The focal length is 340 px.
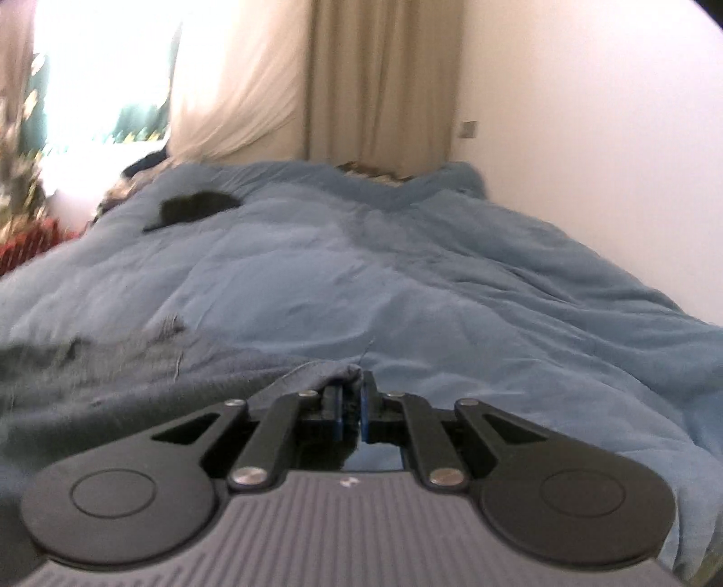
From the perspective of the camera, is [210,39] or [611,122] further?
[210,39]

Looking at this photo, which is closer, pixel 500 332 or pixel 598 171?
pixel 500 332

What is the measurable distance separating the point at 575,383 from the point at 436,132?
1.75 meters

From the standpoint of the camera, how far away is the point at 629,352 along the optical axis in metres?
0.34

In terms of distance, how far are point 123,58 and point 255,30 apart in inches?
37.88

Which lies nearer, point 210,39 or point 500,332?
point 500,332

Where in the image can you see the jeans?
(113, 384)

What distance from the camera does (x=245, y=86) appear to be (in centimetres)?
155.9

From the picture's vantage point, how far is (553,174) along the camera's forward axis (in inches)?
34.12

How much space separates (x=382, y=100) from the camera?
5.311 ft

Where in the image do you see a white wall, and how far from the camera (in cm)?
(588, 136), 68.6 cm

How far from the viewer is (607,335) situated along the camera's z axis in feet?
1.33

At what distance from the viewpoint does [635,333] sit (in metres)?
0.36

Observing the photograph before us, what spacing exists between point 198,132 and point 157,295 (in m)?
1.61

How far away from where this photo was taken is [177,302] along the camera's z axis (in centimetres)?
45.9

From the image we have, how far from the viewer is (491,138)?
48.40 inches

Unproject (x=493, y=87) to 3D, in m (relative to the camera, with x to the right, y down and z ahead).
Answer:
(0.637, -0.946, 1.167)

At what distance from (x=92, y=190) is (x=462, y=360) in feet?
8.52

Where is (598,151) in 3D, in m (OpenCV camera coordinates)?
(0.676, -0.405, 0.658)
